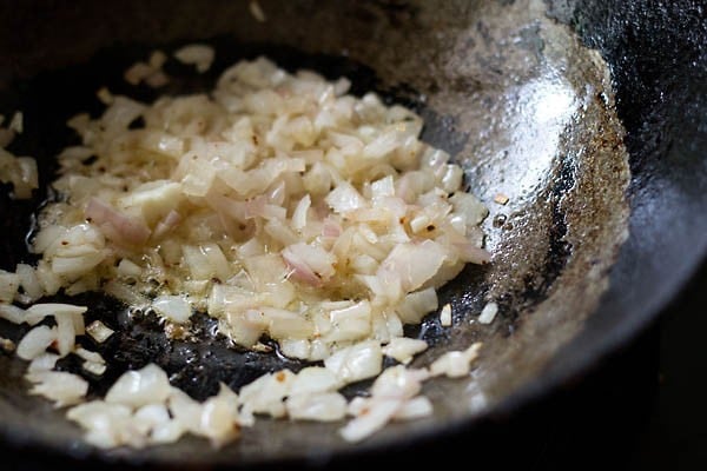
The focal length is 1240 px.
<question>Need the diced onion piece located at (60, 387)'s length. Give it in mm. Digits only.</question>
<answer>12</answer>
<question>How wide do my fingers need to spread to hold the diced onion piece located at (60, 387) in mm? Digits only.</question>
<answer>8</answer>
<question>How much distance separates the camera from the diced onion piece located at (60, 387) in mm? Digits only.</question>
<answer>269</answer>
